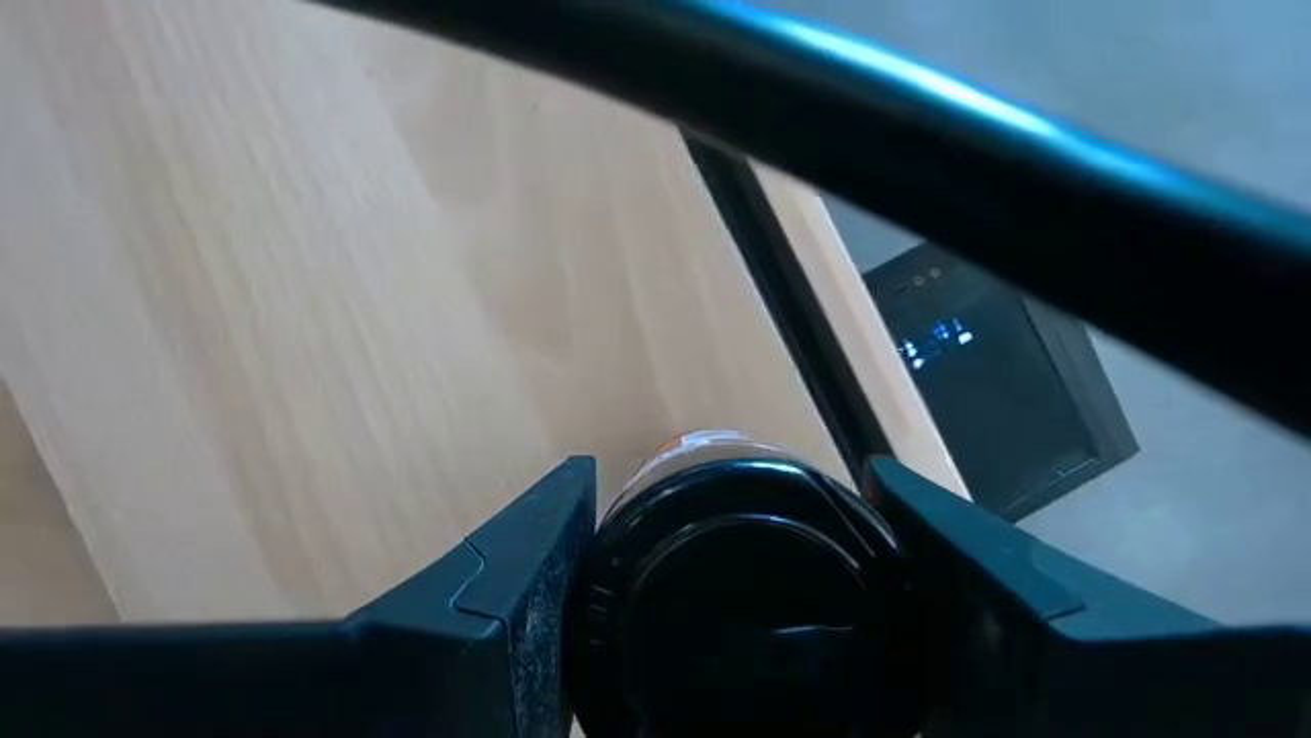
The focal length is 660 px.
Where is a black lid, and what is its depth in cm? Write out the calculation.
Position in the image: (740, 618)
Endpoints: (571, 599), (909, 596)
Size in pixels = sqrt((909 - 571)**2 + (599 - 596)**2) = 338 px
Physical size ~ 4.0 cm
Depth = focal length * physical size / size in pixels = 660 * 4.0 / 338 = 7.8 cm
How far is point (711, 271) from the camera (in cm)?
18.7
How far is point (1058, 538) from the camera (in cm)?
104.6
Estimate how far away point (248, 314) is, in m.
0.181
